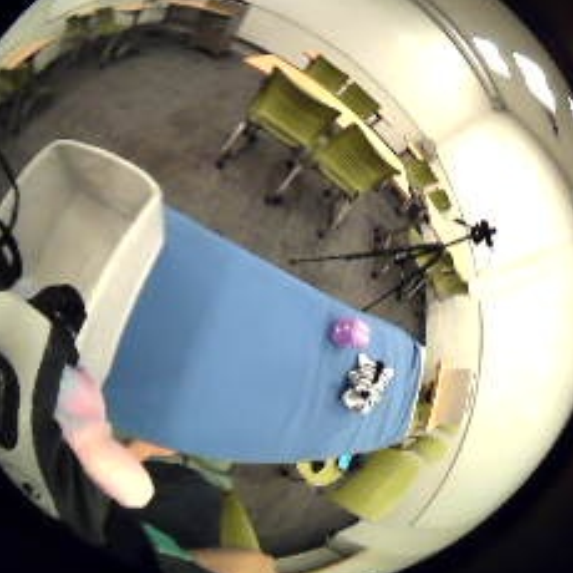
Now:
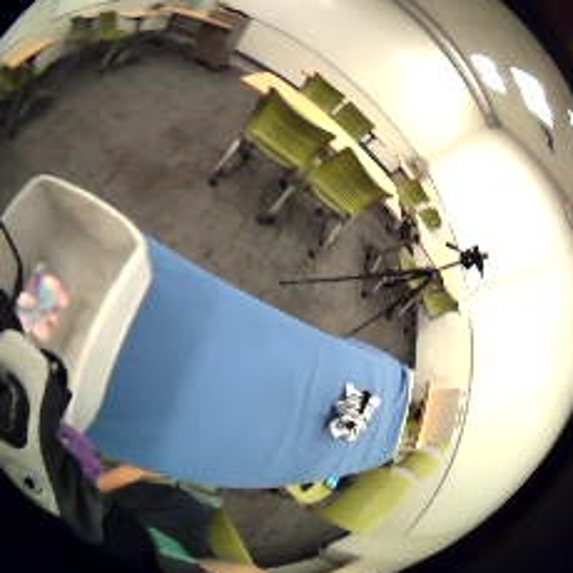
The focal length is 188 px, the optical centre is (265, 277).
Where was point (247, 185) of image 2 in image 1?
[254, 166]
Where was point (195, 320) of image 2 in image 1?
[207, 282]
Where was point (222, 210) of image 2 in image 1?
[230, 191]
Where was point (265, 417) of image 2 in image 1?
[278, 383]
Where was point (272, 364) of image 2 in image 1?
[285, 329]
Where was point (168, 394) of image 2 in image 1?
[179, 358]
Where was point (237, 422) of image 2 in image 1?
[250, 388]
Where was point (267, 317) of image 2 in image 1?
[279, 281]
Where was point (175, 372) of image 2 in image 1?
[187, 334]
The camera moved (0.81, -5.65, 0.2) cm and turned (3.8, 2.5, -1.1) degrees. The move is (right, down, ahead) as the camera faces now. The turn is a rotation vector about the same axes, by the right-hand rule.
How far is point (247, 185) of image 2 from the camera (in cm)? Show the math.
Match in image 1: (254, 166)
Lens distortion: too large to triangulate
Depth by eye: about 147.6 cm
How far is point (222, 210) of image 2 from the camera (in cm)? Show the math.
Match in image 1: (230, 191)
Lens distortion: too large to triangulate
Depth by eye: about 128.6 cm
